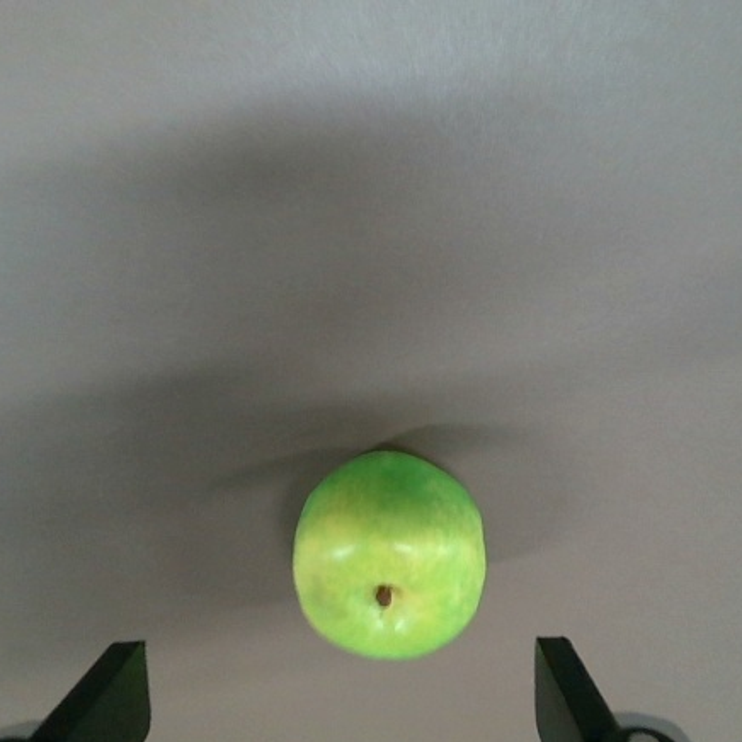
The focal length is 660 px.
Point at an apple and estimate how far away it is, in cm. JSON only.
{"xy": [390, 557], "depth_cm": 25.3}
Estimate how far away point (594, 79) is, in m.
0.23
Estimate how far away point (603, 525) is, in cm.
31.7
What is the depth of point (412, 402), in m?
0.29
